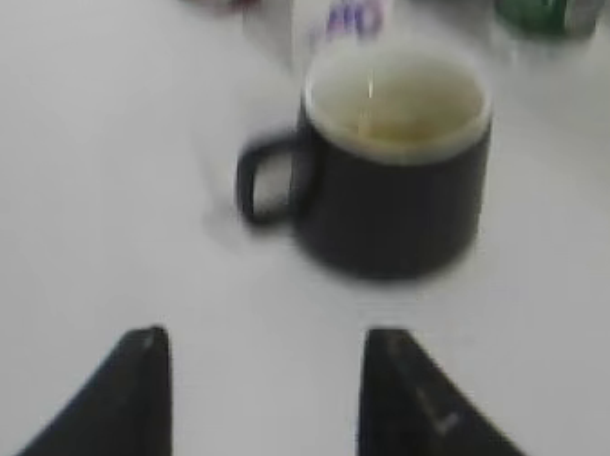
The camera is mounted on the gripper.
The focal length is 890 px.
- Is the cup @ (384, 149) on the gripper's line, within 35 millimeters? Answer yes or no.
- No
- Quick check: fingertips to the cup @ (384, 149), along the approach axis, how far in mm?
- 237 millimeters
